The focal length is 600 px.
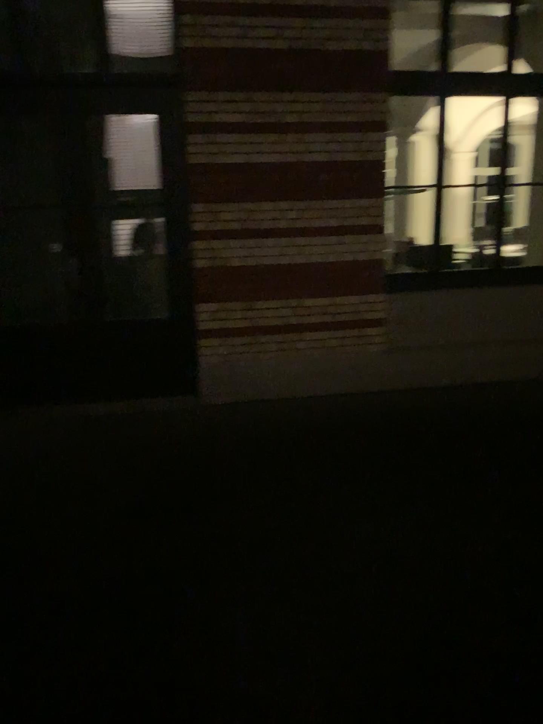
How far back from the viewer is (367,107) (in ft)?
15.0

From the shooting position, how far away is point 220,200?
459cm

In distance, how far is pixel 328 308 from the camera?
4.91m

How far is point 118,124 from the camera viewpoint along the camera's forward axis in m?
4.53

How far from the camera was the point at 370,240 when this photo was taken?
4816 mm

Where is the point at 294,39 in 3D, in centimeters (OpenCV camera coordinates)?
(17, -231, 440)

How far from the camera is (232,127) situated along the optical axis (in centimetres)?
448

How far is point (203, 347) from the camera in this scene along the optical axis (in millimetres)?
4816

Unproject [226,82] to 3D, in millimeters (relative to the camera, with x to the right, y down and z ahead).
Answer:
(-323, -1994, 4391)

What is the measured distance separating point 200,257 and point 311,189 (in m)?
1.01

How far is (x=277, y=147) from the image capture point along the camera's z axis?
455cm

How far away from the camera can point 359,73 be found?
14.8 ft

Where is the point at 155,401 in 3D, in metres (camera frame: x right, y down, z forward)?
(-0.94, 0.39, 4.91)

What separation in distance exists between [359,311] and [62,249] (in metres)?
2.42
